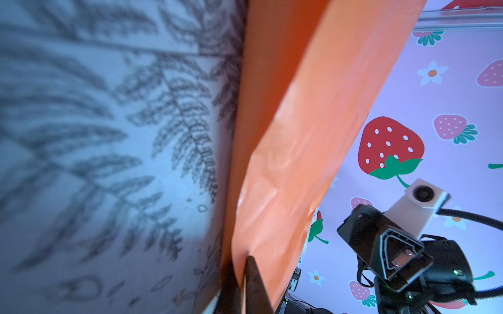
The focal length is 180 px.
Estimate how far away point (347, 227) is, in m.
0.260
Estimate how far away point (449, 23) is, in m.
0.472
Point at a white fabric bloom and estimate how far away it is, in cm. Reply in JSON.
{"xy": [430, 73], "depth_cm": 50.9}
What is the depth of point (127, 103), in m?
0.031
